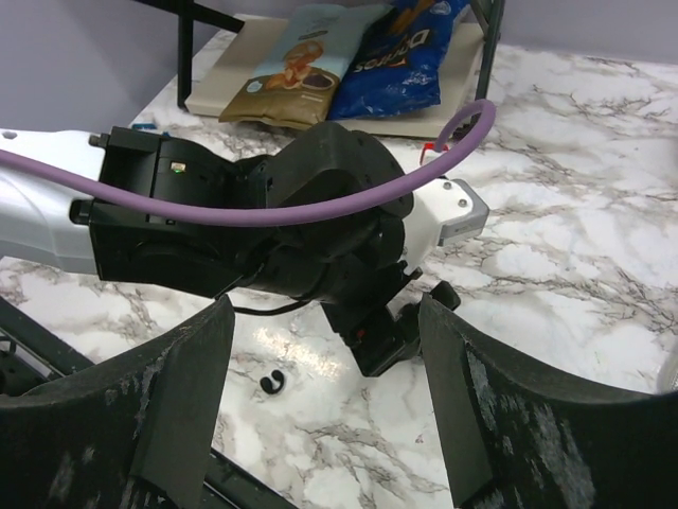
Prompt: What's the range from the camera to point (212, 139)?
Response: 0.693 meters

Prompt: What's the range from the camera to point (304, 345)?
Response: 0.474 meters

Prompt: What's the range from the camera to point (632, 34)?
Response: 0.571 meters

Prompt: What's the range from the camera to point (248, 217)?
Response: 0.173 meters

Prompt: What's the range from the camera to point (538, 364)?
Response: 0.089 meters

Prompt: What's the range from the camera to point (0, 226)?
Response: 0.192 meters

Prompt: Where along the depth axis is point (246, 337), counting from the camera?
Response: 0.495 meters

